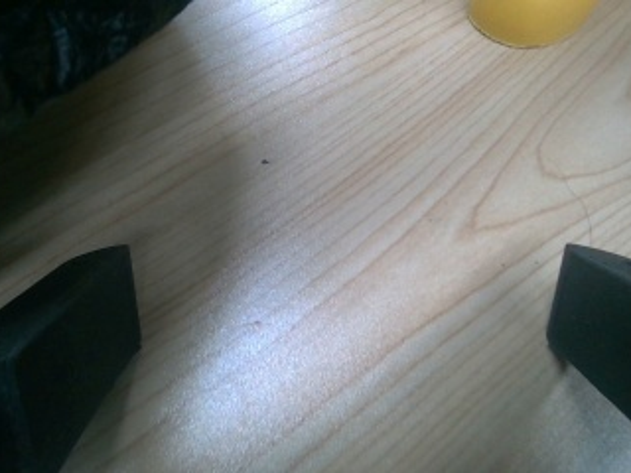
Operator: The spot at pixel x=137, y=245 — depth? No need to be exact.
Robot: 4 inches
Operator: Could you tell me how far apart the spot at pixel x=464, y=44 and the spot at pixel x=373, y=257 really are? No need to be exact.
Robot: 3 inches
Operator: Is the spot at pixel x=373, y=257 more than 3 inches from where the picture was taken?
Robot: yes
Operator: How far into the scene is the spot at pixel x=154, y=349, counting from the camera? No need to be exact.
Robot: 4 inches
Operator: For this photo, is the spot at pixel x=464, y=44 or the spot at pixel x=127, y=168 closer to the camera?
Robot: the spot at pixel x=127, y=168
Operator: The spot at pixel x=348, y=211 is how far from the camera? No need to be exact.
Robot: 5 inches
